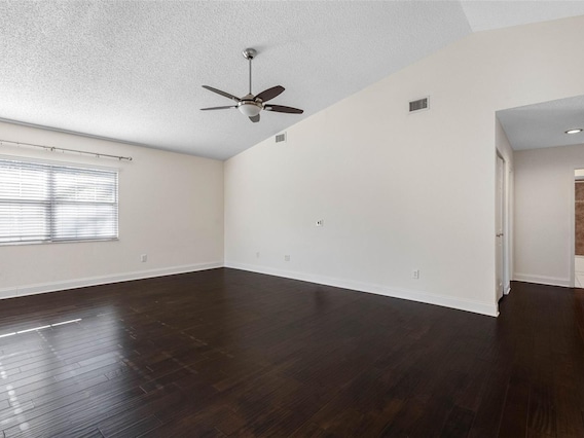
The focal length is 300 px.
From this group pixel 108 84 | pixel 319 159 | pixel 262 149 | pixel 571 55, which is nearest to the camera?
pixel 571 55

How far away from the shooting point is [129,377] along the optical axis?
2.26 m

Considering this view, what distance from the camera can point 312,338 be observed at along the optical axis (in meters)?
2.99

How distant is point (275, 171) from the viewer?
618 centimetres

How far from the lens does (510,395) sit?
2.01m

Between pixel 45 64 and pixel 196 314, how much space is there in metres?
3.26

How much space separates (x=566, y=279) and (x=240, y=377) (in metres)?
5.78

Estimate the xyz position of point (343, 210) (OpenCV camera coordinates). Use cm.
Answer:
(89, -15, 505)

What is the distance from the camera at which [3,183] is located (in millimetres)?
4438

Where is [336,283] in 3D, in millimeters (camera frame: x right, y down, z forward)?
(783, 1123, 5155)

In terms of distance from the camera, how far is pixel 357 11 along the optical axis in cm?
311

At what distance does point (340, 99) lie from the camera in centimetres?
498

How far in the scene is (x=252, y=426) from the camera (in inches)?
67.8

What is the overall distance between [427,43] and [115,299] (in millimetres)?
5580

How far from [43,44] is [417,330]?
4776 mm

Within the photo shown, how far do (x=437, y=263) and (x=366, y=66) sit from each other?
2.92 m

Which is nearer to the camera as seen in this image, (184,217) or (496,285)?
(496,285)

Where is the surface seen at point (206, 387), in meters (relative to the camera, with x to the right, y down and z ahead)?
(-0.62, 1.22, 2.14)

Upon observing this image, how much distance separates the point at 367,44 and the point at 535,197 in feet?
14.0

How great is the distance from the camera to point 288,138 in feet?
19.3

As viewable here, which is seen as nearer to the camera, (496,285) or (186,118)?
(496,285)

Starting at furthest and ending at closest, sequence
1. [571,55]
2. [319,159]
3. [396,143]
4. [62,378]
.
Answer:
[319,159] > [396,143] > [571,55] > [62,378]
